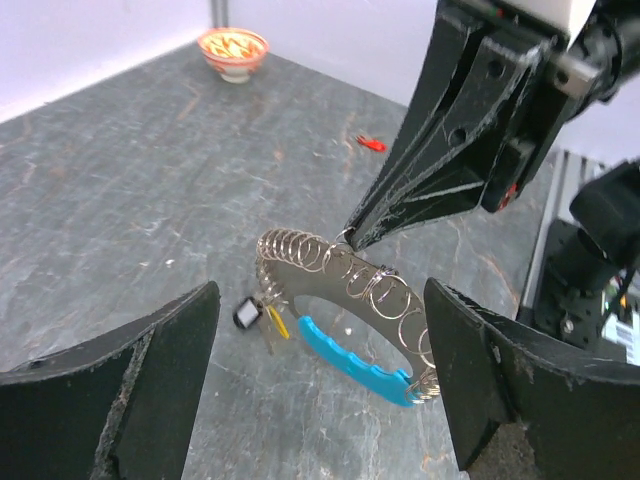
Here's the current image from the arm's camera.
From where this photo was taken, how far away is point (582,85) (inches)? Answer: 6
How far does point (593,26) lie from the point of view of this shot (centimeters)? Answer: 19
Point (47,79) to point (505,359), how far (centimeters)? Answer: 73
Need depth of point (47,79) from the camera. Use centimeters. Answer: 59
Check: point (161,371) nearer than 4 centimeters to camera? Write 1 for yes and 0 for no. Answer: 0
